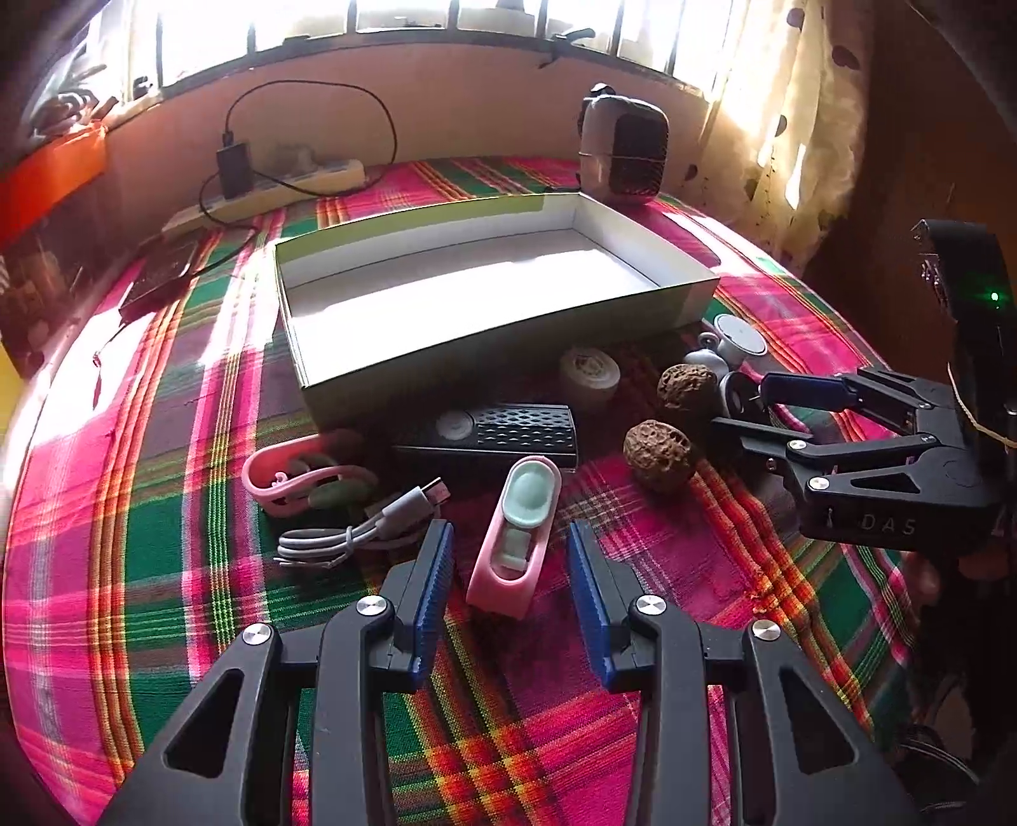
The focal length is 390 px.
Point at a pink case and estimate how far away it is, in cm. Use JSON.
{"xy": [489, 592], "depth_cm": 10.0}
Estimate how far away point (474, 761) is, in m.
0.08
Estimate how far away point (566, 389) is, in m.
0.16
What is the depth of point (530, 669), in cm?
10.4
